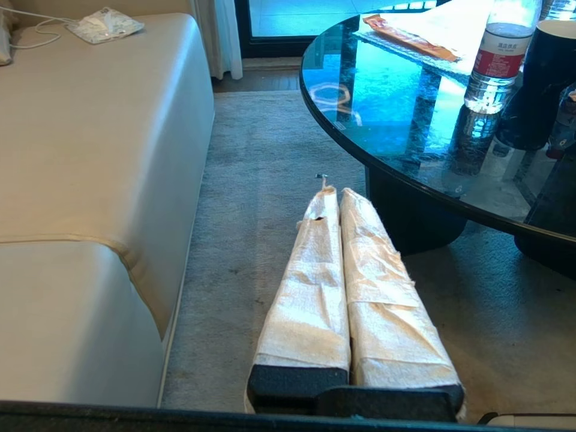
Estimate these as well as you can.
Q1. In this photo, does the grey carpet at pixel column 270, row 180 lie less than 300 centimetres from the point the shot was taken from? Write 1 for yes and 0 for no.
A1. 1

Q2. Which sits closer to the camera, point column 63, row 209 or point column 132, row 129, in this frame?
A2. Point column 63, row 209

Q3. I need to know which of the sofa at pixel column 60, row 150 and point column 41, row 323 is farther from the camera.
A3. The sofa at pixel column 60, row 150

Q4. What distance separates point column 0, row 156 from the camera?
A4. Approximately 57.6 centimetres

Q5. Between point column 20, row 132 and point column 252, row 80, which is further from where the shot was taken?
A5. Point column 252, row 80

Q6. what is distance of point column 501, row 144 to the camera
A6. Approximately 55.5 centimetres

